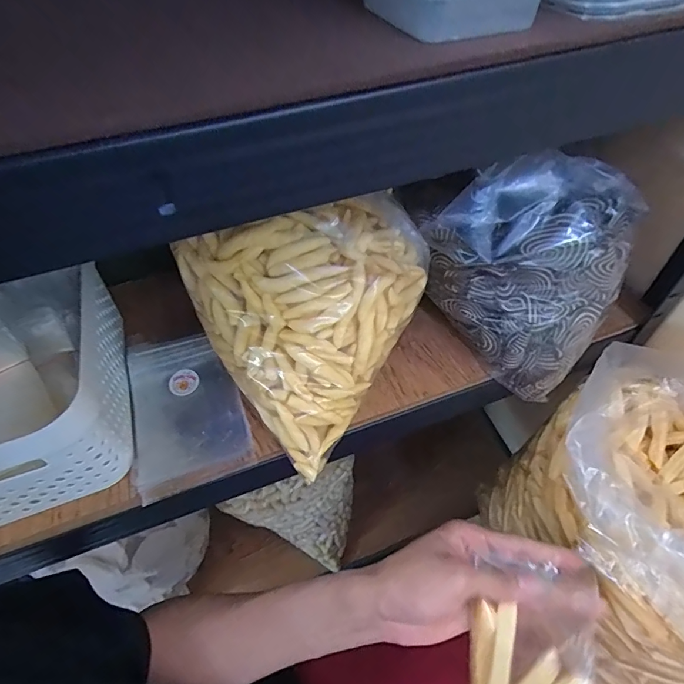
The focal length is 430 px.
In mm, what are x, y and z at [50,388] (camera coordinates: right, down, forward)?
(-250, 39, 368)

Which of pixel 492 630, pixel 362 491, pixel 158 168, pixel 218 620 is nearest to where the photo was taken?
pixel 158 168

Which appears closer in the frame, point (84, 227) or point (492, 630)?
point (84, 227)

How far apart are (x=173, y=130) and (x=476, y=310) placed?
0.315m

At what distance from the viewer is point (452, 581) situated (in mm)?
302

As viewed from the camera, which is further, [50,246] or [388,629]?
[388,629]

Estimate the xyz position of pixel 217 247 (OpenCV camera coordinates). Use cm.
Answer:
(-9.6, -7.3, 33.2)

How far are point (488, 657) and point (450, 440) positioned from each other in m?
0.585

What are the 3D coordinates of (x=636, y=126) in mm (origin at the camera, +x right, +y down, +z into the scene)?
(262, -192, 382)

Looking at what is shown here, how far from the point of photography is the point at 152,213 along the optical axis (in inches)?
7.29

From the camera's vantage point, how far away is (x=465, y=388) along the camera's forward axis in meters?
0.437

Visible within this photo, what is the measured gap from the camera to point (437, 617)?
1.003 feet

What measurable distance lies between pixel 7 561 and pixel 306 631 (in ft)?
0.838

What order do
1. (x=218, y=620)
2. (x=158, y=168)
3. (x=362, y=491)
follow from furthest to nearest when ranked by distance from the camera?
(x=362, y=491) > (x=218, y=620) > (x=158, y=168)

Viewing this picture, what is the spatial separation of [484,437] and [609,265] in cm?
60.6

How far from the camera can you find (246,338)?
355 mm

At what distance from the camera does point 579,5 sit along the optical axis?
217 mm

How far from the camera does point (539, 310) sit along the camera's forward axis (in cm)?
38.2

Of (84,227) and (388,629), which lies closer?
(84,227)

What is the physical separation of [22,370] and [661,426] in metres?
0.630

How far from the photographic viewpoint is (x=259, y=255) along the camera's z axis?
335 mm

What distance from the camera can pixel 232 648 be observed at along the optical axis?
0.351m

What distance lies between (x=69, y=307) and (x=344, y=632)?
14.08 inches
